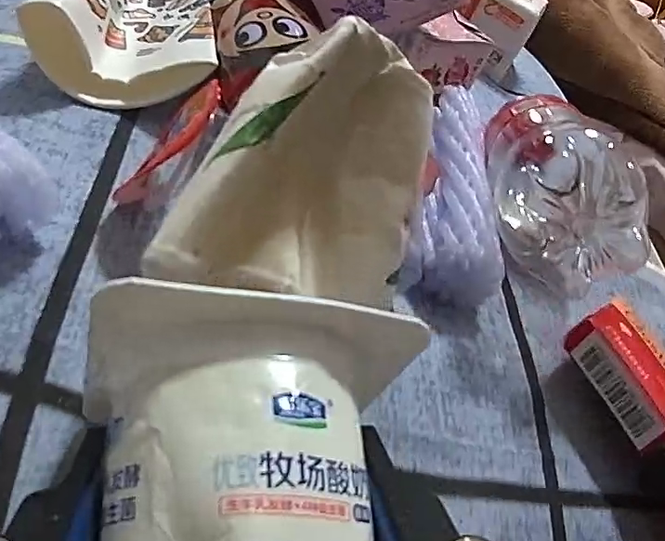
At which pixel can you see a crumpled paper cup, and how far away, in cm?
(115, 36), 21.1 centimeters
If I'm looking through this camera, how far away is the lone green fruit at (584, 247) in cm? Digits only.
not in frame
Guess how far the box at (653, 389) is from the lens. Measure in cm. Digits only.
17.6
Point to a cream paper bag, then give the depth in cm.
(311, 157), 12.7 centimeters
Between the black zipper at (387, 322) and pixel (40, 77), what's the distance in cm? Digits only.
not found
